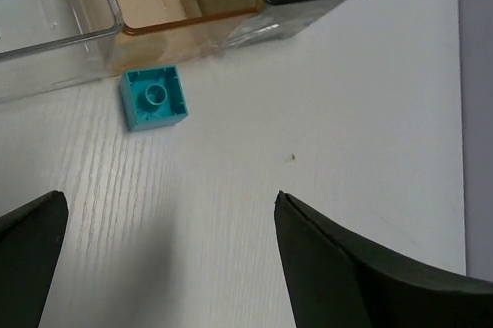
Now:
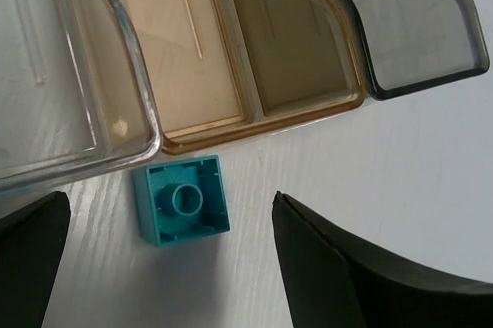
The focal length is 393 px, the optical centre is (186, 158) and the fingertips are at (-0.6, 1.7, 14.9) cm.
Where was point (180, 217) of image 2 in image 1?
[152, 106]
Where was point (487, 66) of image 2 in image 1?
out of view
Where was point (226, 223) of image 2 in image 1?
[185, 110]
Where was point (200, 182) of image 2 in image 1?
[165, 83]
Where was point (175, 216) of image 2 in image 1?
[148, 106]
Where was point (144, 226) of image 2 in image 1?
[129, 121]
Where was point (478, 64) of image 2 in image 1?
out of view
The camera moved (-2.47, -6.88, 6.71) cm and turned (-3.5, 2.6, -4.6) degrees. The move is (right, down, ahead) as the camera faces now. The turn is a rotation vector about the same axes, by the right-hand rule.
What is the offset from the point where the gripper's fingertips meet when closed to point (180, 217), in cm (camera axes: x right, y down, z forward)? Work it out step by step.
Match in image 1: (152, 106)
Lens distortion: small
Corrected for the turn = (152, 106) rotated by (3.5, -2.6, 4.6) degrees = (139, 78)
Disparity in y = 78 - 217 = -139 px
Pixels from centre = 78 - 158 = -80 px
Depth = (focal length * move down - pixels from centre * move ahead) / disparity = (393 * (-6.88) - (-80) * 6.71) / (-139) = (-2703.84 - (-536.8)) / (-139) = -2167.04 / (-139) = 15.6 cm
Right of the camera = (x - centre x) * depth / focal length = (180 - 186) * 15.6 / 393 = -0.2 cm
Down from the camera = (y - centre y) * depth / focal length = (217 - 158) * 15.6 / 393 = 2.3 cm
From the fingertips = (right, down, depth) - fingertips = (-0.2, 2.3, 15.6) - (-0.6, 1.7, 14.9) = (0.4, 0.6, 0.7) cm
Is that point where the fingertips would close? yes
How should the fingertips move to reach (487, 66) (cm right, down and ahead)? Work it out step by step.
Match in image 1: out of view, so can't triangulate
Estimated depth ≈ 16.6 cm
Right of the camera ≈ 12.9 cm
Down from the camera ≈ -4.0 cm
From the fingertips = (right, down, depth) - fingertips = (12.9, -4.0, 16.6) - (-0.6, 1.7, 14.9) = (13.5, -5.7, 1.7) cm
Is that point where the fingertips would close? no
